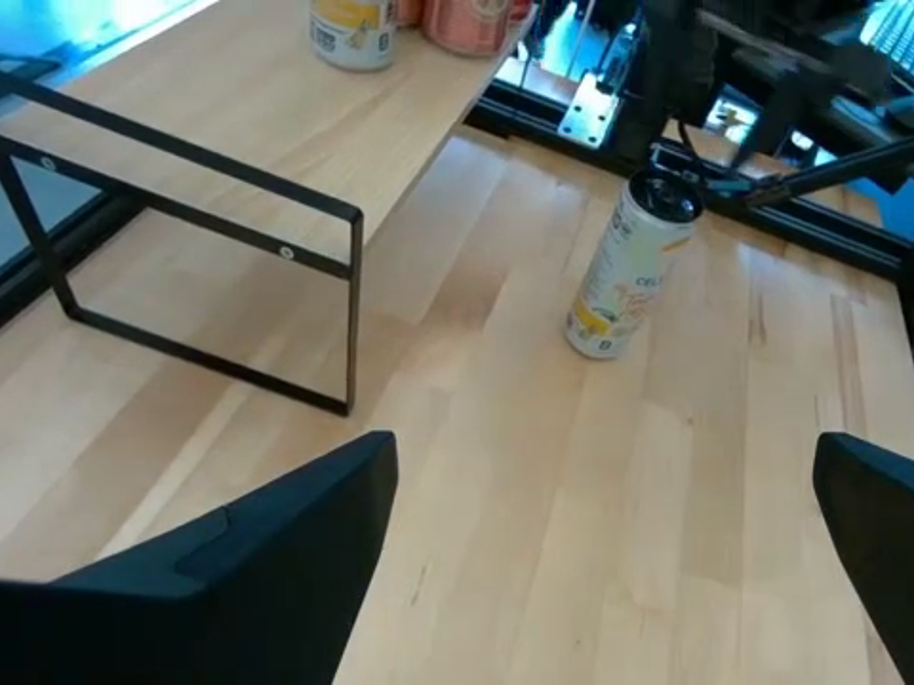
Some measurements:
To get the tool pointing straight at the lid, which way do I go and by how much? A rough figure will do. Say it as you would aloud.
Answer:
Right seven centimetres; up one centimetre
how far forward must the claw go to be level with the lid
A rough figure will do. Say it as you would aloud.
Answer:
Thirty-four centimetres
